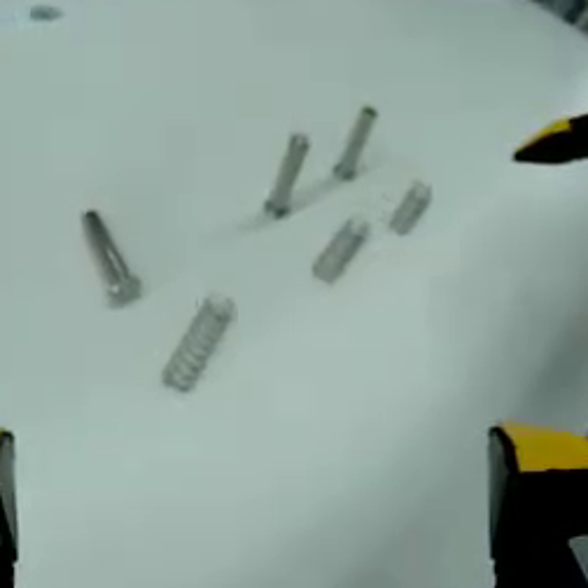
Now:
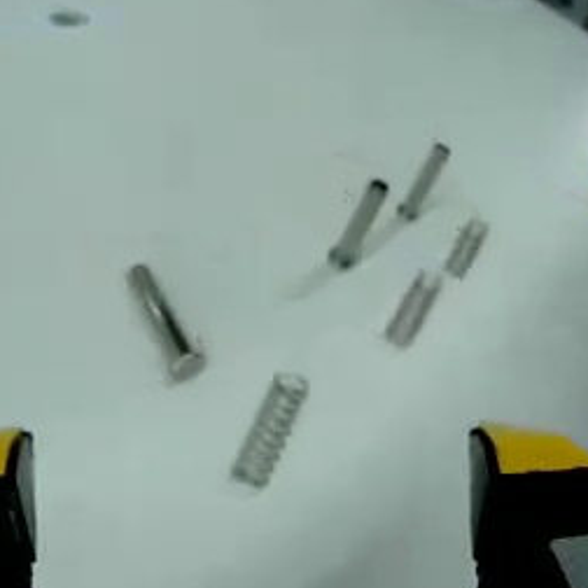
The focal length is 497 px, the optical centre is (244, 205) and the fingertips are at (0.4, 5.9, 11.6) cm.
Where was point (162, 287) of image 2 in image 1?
[110, 229]
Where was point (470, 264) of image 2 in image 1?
[414, 220]
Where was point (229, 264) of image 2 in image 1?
[172, 211]
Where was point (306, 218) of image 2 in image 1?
[246, 175]
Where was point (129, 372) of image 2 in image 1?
[77, 296]
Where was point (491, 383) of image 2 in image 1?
[415, 313]
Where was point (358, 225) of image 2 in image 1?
[285, 176]
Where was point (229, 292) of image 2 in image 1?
[170, 233]
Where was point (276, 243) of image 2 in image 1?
[216, 195]
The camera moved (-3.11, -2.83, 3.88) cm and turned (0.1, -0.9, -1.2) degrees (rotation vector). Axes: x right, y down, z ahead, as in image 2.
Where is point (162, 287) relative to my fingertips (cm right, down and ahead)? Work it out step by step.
Same point in image 1: (110, 229)
Lens distortion: small
With the camera's turn undone = (110, 229) rotated by (-0.1, 0.9, 1.2) degrees = (118, 227)
Disparity in y = 227 - 287 = -60 px
Pixels from centre = 227 - 205 = 22 px
Depth = (focal length × move down - pixels from centre × move ahead) / disparity = (497 × (-2.83) - 22 × 3.88) / (-60) = (-1406.51 - 85.36) / (-60) = -1491.87 / (-60) = 24.9 cm
Right of the camera = (x - centre x) × depth / focal length = (162 - 244) × 24.9 / 497 = -4.1 cm
Down from the camera = (y - centre y) × depth / focal length = (287 - 205) × 24.9 / 497 = 4.1 cm
From the fingertips = (right, down, depth) - fingertips = (-4.1, 4.1, 24.9) - (0.4, 5.9, 11.6) = (-4.5, -1.8, 13.3) cm
If I closed now, would that point be between the fingertips? no
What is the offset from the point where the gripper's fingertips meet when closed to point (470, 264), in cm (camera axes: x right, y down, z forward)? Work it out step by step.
Same point in image 1: (414, 220)
Lens distortion: too large to triangulate
Depth by eye ≈ 29.5 cm
Right of the camera ≈ 14.5 cm
Down from the camera ≈ 3.9 cm
From the fingertips = (right, down, depth) - fingertips = (14.5, 3.9, 29.5) - (0.4, 5.9, 11.6) = (14.1, -2.0, 17.9) cm
If I closed now, would that point be between the fingertips? no
